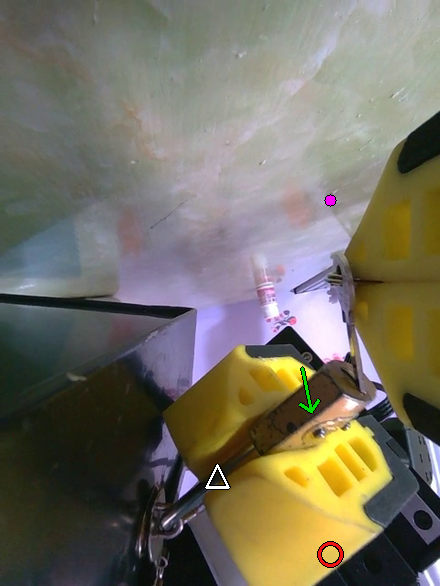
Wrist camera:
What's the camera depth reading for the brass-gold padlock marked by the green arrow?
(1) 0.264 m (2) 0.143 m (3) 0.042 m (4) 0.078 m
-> 4
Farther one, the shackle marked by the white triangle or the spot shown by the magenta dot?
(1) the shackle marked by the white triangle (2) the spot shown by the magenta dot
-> 2
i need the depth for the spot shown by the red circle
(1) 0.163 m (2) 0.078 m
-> 2
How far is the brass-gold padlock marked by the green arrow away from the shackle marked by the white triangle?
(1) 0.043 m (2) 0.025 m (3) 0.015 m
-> 2
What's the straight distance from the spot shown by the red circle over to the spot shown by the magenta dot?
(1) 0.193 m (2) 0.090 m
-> 1
